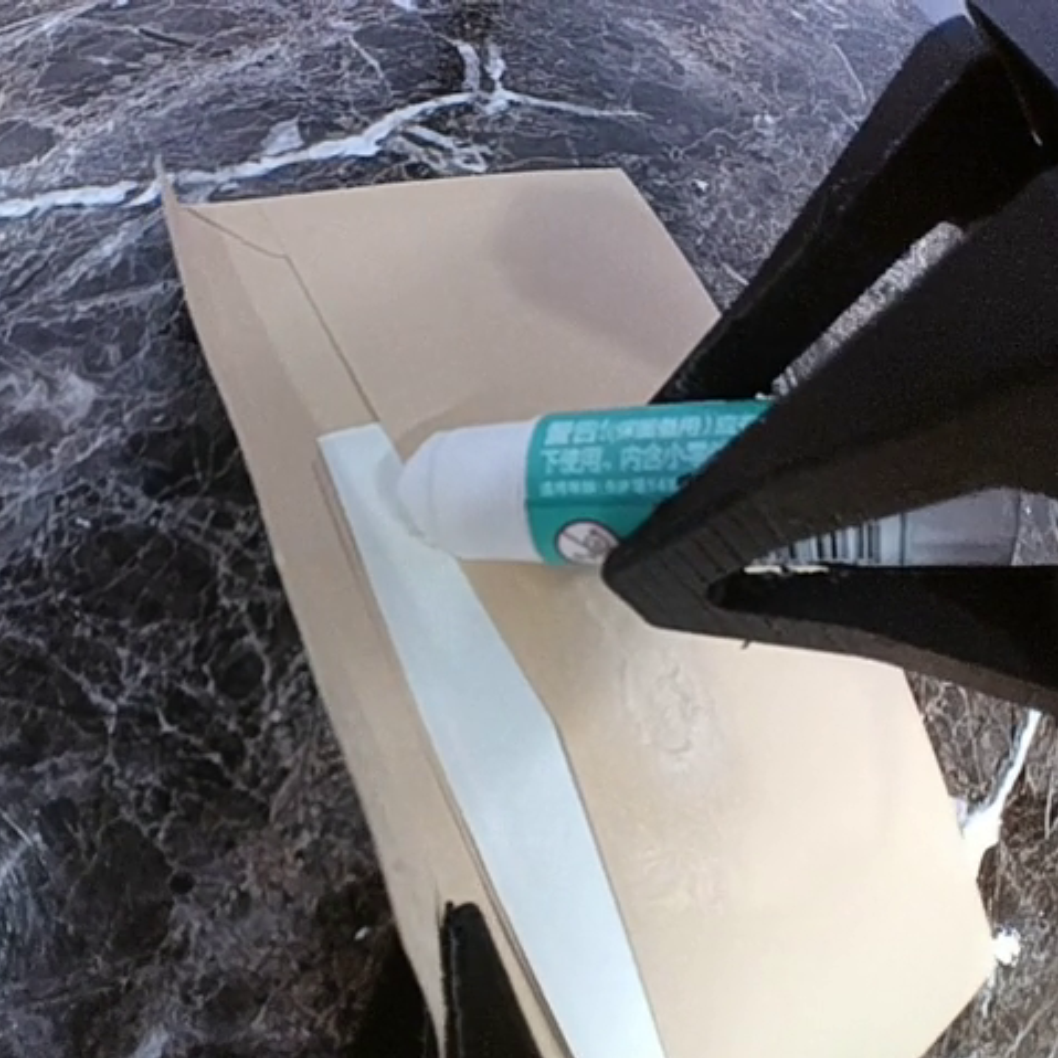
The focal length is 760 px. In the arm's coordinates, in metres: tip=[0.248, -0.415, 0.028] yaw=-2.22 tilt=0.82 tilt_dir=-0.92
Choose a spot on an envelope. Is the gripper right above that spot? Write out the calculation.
Envelope: at (696, 829)
Where the gripper would land: (417, 920)
Gap right in the image: about 0.049 m
Gap up in the image: about 0.011 m
Image right, in the arm's axes = (cos(yaw), sin(yaw)) = (cos(-2.22), sin(-2.22)) = (-0.605, -0.797)
Image up, in the arm's axes = (-sin(yaw), cos(yaw)) = (0.797, -0.605)
Move = gap right * image right + gap up * image up = 0.049 * (-0.605, -0.797) + 0.011 * (0.797, -0.605) = (-0.021, -0.046) m
Target = tip + move = (0.248, -0.415) + (-0.021, -0.046) = (0.227, -0.461) m
Distance to move = sqrt((-0.021)^2 + (-0.046)^2) = 0.051 m
Lined up (within 0.02 m)? 0.051 >= 0.02, so no
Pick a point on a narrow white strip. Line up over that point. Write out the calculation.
Narrow white strip: at (484, 718)
Where the gripper would land: (417, 920)
Gap right in the image: about 0.010 m
Gap up in the image: about 0.031 m
Image right, in the arm's axes = (cos(yaw), sin(yaw)) = (cos(-2.22), sin(-2.22)) = (-0.605, -0.797)
Image up, in the arm's axes = (-sin(yaw), cos(yaw)) = (0.797, -0.605)
Move = gap right * image right + gap up * image up = 0.010 * (-0.605, -0.797) + 0.031 * (0.797, -0.605) = (0.019, -0.027) m
Target = tip + move = (0.248, -0.415) + (0.019, -0.027) = (0.267, -0.442) m
Distance to move = sqrt(0.019^2 + (-0.027)^2) = 0.033 m
Lined up to begin with (within 0.02 m)? 0.033 >= 0.02, so no
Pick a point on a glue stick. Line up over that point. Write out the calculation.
Glue stick: at (555, 487)
Where the gripper would land: (417, 920)
Gap right in the image: about 0.012 m
Gap up in the image: about 0.059 m
Image right, in the arm's axes = (cos(yaw), sin(yaw)) = (cos(-2.22), sin(-2.22)) = (-0.605, -0.797)
Image up, in the arm's axes = (-sin(yaw), cos(yaw)) = (0.797, -0.605)
Move = gap right * image right + gap up * image up = 0.012 * (-0.605, -0.797) + 0.059 * (0.797, -0.605) = (0.040, -0.045) m
Target = tip + move = (0.248, -0.415) + (0.040, -0.045) = (0.288, -0.460) m
Distance to move = sqrt(0.040^2 + (-0.045)^2) = 0.060 m
Lined up to begin with (within 0.02 m)? 0.060 >= 0.02, so no
